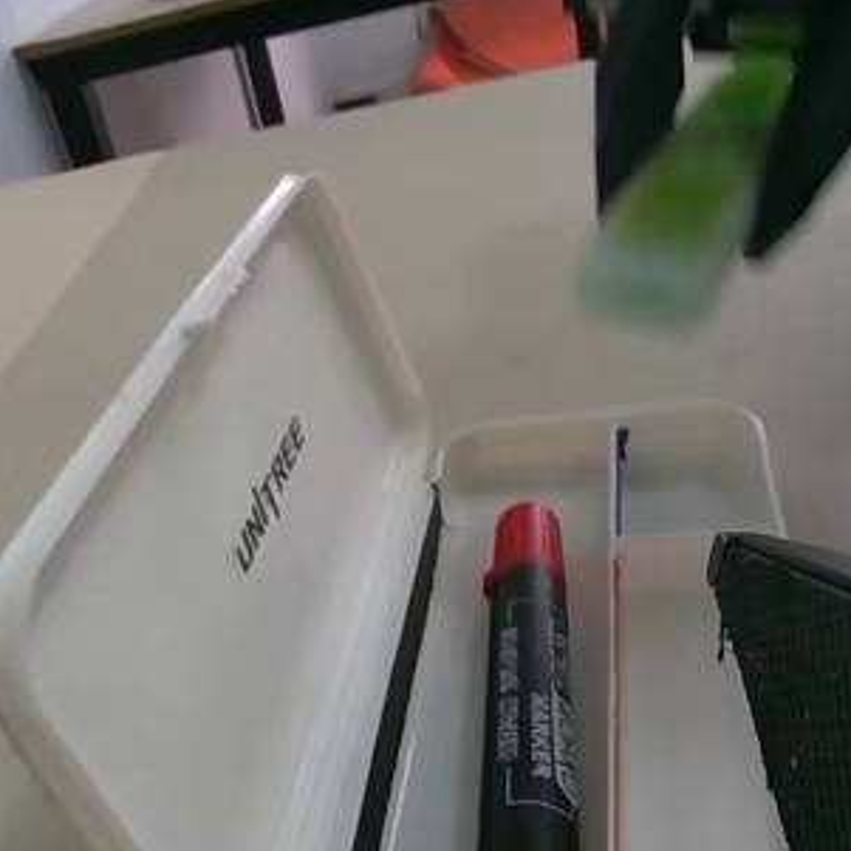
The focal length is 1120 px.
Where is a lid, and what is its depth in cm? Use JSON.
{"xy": [196, 603], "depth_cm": 20.7}
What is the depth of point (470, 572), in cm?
28.4
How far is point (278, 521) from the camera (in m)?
0.246
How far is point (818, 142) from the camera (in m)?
0.229
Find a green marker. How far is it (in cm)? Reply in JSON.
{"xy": [674, 230], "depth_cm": 23.0}
